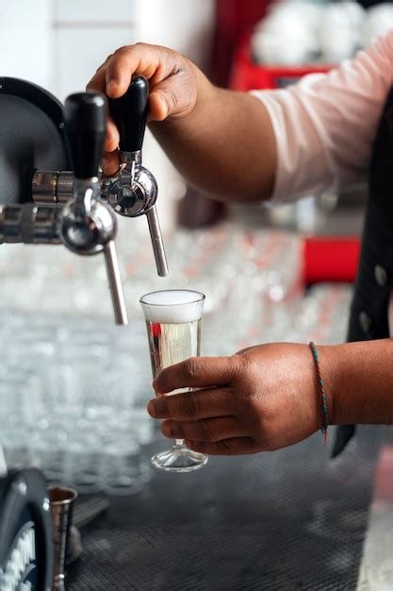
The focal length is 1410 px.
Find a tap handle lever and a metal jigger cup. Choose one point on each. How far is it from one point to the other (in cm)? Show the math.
Tap handle lever: at (86, 131), depth ≈ 108.6 cm
Metal jigger cup: at (60, 529), depth ≈ 133.3 cm
Gap across the image ≈ 35.0 cm
Depth gap = 133.3 − 108.6 = 24.7 cm
Distance = √(gap across the image² + depth gap²) = √(35.0² + 24.7²) = 42.8 cm
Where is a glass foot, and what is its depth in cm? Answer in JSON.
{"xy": [179, 460], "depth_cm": 134.4}
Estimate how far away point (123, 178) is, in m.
1.258
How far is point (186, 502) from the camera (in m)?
1.551
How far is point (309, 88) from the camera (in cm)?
176.0
